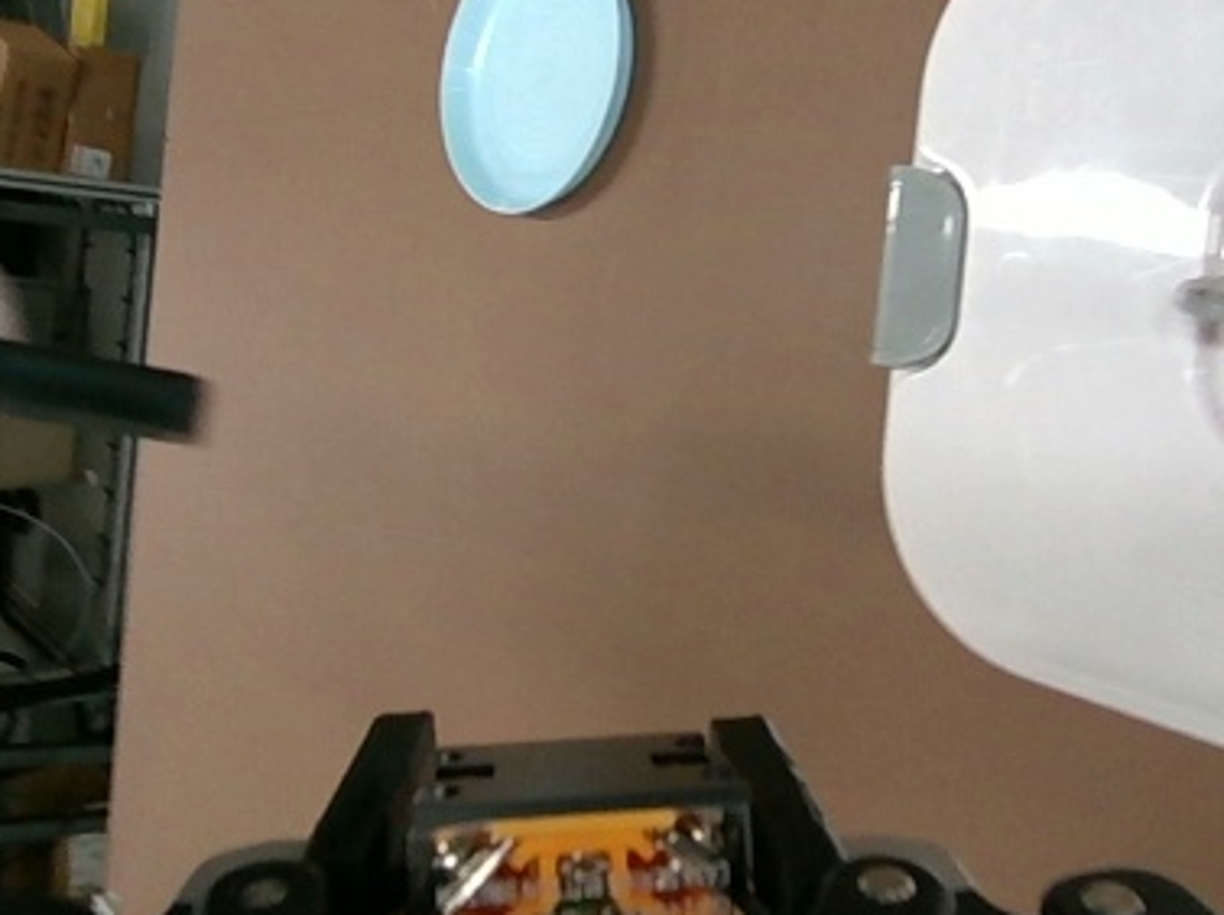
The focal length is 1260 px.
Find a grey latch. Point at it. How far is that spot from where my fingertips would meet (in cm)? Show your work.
Where the fingertips would meet: pixel (578, 777), depth ≈ 16.4 cm
Grey latch: pixel (923, 231), depth ≈ 39.7 cm
Ahead = object depth − fingertip depth = 39.7 − 16.4 = 23.3 cm
Right of the fingertips ≈ 9.4 cm
Down from the fingertips ≈ -8.7 cm
Total distance = √(ahead² + right² + down²) = √(23.3² + 9.4² + (-8.7)²) = 26.6 cm
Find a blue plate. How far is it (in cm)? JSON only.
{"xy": [540, 30], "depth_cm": 79.9}
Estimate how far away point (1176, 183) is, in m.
0.34
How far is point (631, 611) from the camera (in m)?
0.72
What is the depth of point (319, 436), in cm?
99.7
